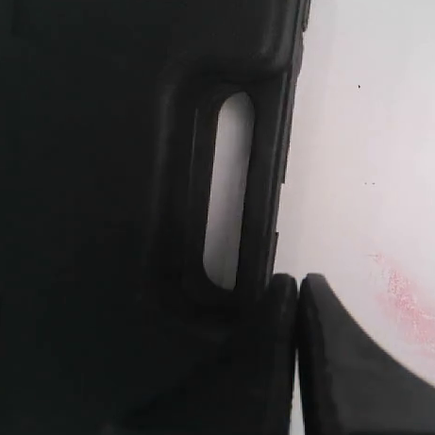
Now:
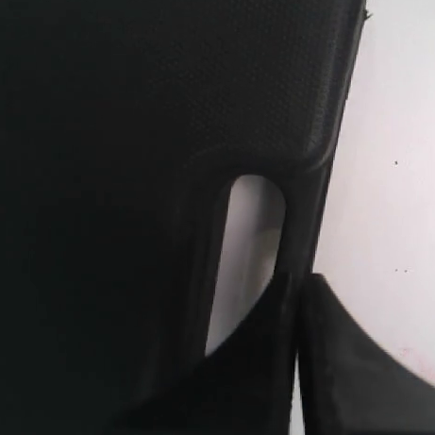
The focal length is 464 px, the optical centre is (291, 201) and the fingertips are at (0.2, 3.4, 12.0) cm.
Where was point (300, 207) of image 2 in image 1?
[264, 107]
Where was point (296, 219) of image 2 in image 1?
[261, 118]
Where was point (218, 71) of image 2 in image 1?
out of view
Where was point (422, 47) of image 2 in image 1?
out of view
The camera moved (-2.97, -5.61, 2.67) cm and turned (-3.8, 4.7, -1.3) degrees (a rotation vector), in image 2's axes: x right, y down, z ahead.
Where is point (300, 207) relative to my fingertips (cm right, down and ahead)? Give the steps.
In image 1: (264, 107)
Lens distortion: small
With the camera's turn undone = (264, 107) rotated by (3.8, -4.7, 1.3) degrees = (227, 73)
Disparity in y = 73 - 207 = -134 px
Pixels from centre = 73 - 201 = -128 px
Depth = (focal length * move down - pixels from centre * move ahead) / disparity = (464 * (-5.61) - (-128) * 2.67) / (-134) = (-2603.04 - (-341.76)) / (-134) = -2261.28 / (-134) = 16.9 cm
Right of the camera = (x - centre x) * depth / focal length = (300 - 291) * 16.9 / 464 = 0.3 cm
Down from the camera = (y - centre y) * depth / focal length = (207 - 201) * 16.9 / 464 = 0.2 cm
From the fingertips = (right, down, depth) - fingertips = (0.3, 0.2, 16.9) - (0.2, 3.4, 12.0) = (0.1, -3.2, 4.9) cm
Between the fingers? no
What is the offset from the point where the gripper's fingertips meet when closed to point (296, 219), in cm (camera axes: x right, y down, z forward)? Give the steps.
In image 1: (261, 118)
Lens distortion: small
With the camera's turn undone = (261, 118) rotated by (3.8, -4.7, 1.3) degrees = (224, 84)
Disparity in y = 84 - 219 = -135 px
Pixels from centre = 84 - 201 = -117 px
Depth = (focal length * move down - pixels from centre * move ahead) / disparity = (464 * (-5.61) - (-117) * 2.67) / (-135) = (-2603.04 - (-312.39)) / (-135) = -2290.65 / (-135) = 17.0 cm
Right of the camera = (x - centre x) * depth / focal length = (296 - 291) * 17.0 / 464 = 0.2 cm
Down from the camera = (y - centre y) * depth / focal length = (219 - 201) * 17.0 / 464 = 0.7 cm
From the fingertips = (right, down, depth) - fingertips = (0.2, 0.7, 17.0) - (0.2, 3.4, 12.0) = (0.0, -2.7, 5.0) cm
Between the fingers? no
